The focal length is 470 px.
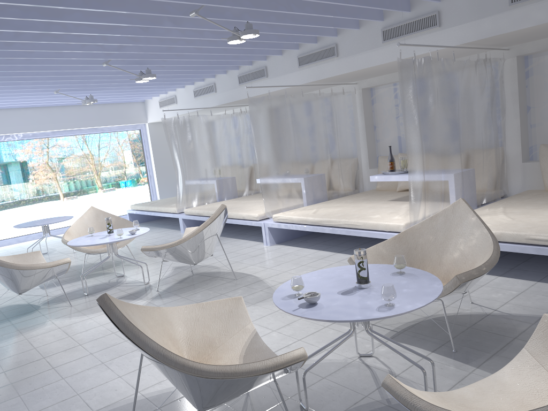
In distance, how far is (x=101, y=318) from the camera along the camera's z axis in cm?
402

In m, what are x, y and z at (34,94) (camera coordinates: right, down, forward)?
(-3.80, -1.76, 7.52)

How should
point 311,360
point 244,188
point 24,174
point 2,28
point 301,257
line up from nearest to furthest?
point 311,360, point 2,28, point 301,257, point 244,188, point 24,174

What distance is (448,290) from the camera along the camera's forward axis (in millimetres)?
2600

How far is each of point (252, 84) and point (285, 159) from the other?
1.74 m

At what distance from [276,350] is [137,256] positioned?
3.86 metres

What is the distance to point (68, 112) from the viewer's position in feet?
30.2

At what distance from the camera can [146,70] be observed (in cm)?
580

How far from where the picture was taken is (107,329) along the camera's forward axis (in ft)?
12.3

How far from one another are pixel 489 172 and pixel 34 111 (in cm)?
786

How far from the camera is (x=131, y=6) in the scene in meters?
3.82

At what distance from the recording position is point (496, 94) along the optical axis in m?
5.00

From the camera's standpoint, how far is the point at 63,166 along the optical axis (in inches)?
428

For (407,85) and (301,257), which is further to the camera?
(301,257)

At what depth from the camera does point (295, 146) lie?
6270mm

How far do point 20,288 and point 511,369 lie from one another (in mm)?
4005

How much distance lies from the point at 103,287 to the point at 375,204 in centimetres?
320

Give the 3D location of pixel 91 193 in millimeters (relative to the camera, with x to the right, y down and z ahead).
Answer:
(-4339, -273, 11268)

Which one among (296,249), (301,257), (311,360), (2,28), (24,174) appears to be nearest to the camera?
(311,360)

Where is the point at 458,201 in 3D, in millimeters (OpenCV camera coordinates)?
(1255, -27, 3230)

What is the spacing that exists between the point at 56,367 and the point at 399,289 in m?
2.32

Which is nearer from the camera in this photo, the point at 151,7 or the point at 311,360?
the point at 311,360
